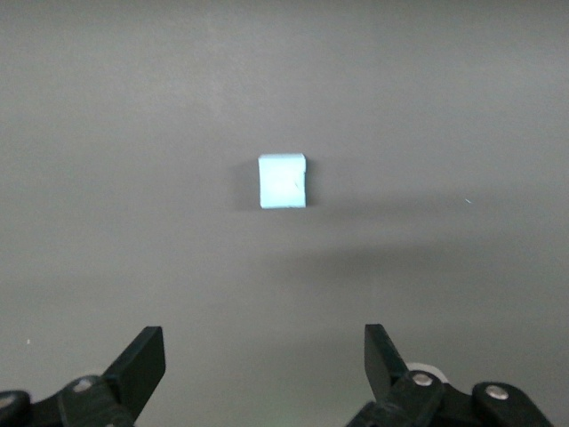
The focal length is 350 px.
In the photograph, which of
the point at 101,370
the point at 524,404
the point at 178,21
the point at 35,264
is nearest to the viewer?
the point at 524,404

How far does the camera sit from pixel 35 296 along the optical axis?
1.762ft

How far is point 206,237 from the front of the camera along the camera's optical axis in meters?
0.512

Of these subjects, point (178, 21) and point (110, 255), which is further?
point (110, 255)

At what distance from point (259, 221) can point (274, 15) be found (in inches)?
10.77

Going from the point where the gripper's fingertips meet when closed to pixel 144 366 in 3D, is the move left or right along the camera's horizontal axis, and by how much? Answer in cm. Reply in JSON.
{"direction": "left", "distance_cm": 4.4}

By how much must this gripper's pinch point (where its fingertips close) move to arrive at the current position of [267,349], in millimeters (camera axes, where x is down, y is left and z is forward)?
(150, 22, 391)

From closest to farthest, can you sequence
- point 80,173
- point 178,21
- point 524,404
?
point 524,404
point 178,21
point 80,173

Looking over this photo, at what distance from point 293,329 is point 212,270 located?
0.523ft

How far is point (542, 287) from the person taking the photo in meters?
0.524

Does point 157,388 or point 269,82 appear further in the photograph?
point 157,388

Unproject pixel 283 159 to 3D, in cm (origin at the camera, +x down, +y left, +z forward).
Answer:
(-7.1, 0.5, 42.8)

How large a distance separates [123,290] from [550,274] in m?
0.657

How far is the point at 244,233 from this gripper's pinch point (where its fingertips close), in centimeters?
35.1

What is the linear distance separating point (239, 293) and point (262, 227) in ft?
0.367

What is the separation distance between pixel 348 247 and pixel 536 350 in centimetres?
35.6

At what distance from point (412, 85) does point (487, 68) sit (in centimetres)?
10.1

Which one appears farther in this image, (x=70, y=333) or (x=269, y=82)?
(x=70, y=333)

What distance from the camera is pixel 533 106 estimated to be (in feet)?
1.515

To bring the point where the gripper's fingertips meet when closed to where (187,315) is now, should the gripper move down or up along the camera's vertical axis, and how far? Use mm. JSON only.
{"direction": "down", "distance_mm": 92}

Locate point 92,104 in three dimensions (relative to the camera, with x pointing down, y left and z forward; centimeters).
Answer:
(-15.4, 26.6, 46.7)

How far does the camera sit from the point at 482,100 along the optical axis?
0.461m

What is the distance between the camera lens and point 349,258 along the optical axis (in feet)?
1.694

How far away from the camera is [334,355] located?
0.556m

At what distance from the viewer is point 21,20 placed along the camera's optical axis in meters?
0.443

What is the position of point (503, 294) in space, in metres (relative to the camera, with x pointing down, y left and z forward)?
(0.120, -0.334, 0.528)

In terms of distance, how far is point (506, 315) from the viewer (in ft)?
1.758
